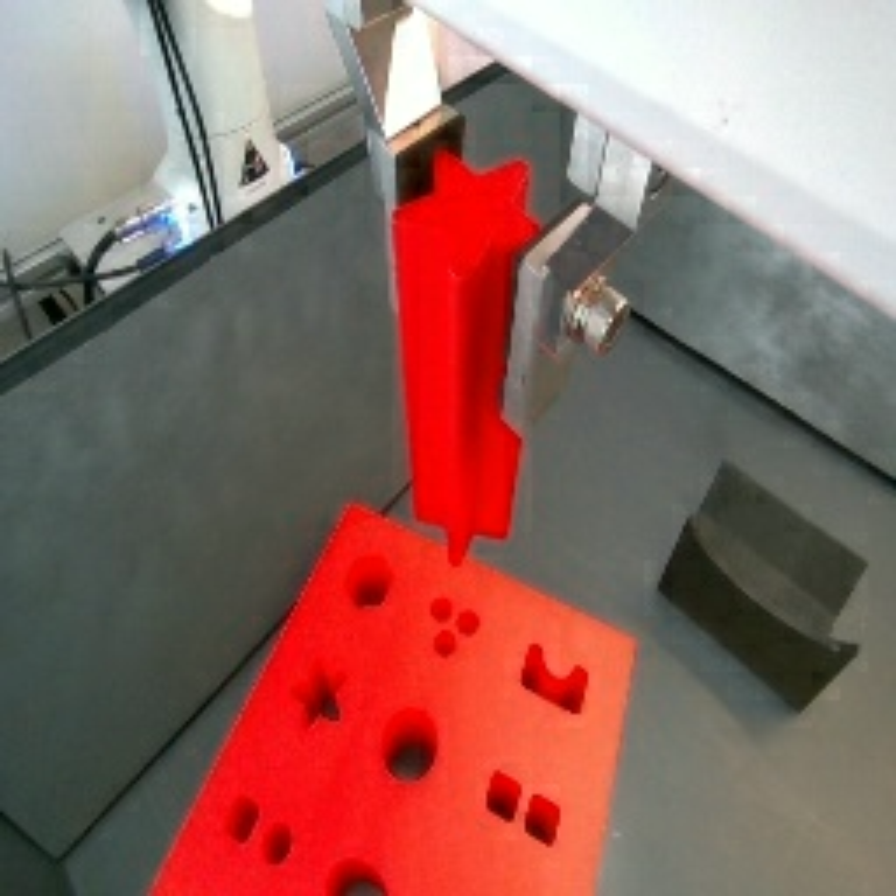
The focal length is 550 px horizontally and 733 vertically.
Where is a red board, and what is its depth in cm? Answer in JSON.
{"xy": [418, 722], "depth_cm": 36.5}
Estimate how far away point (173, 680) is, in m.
0.393
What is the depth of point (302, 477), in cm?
45.1
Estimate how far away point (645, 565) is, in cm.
47.1
